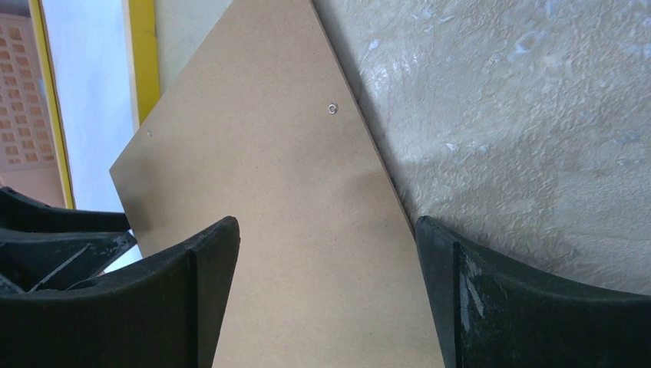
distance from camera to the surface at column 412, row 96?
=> around 5.6 inches
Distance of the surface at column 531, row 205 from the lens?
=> around 4.8 inches
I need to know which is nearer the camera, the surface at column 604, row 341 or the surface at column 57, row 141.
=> the surface at column 604, row 341
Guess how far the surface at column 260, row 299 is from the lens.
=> around 9.1 inches
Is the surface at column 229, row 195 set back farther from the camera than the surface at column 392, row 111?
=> yes
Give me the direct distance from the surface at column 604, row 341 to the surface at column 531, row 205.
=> around 3.1 inches
